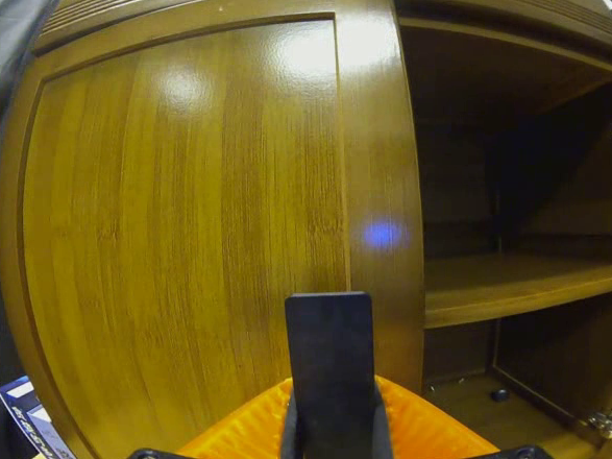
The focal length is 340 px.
point (503,252) range from camera: 43 cm
point (260,143) range from camera: 15 cm
point (116,292) range from camera: 15 cm
point (128,325) range from camera: 15 cm
point (415,232) range from camera: 14 cm
point (308,212) range from camera: 15 cm
measured depth of point (322,304): 11 cm
